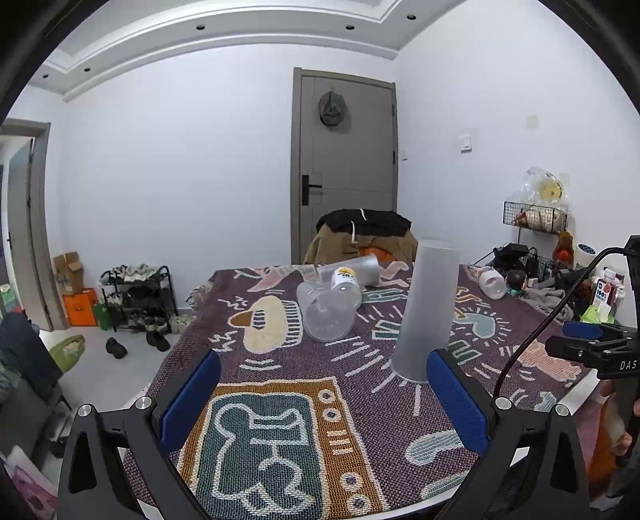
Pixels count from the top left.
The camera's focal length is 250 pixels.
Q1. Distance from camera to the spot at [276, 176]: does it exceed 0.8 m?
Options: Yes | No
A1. Yes

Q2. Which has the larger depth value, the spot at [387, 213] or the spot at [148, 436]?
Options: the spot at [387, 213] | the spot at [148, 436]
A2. the spot at [387, 213]

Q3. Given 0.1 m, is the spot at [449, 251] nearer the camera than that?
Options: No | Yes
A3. No

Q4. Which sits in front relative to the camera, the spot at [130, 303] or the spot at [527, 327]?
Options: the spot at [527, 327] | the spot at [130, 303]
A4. the spot at [527, 327]

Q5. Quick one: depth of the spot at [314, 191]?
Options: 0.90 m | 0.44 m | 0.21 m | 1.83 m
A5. 1.83 m

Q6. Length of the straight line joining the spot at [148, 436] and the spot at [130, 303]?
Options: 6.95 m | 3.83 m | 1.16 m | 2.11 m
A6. 2.11 m

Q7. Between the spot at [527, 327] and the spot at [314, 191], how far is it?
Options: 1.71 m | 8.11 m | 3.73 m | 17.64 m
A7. 1.71 m

